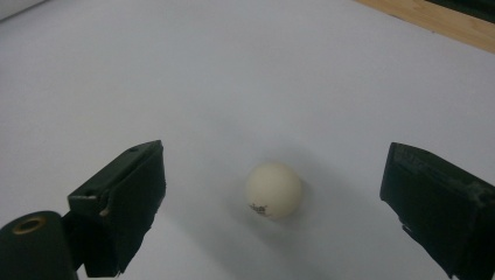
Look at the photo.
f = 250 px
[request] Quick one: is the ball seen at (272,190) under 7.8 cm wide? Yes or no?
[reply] yes
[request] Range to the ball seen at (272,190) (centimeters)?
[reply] 16.4 cm
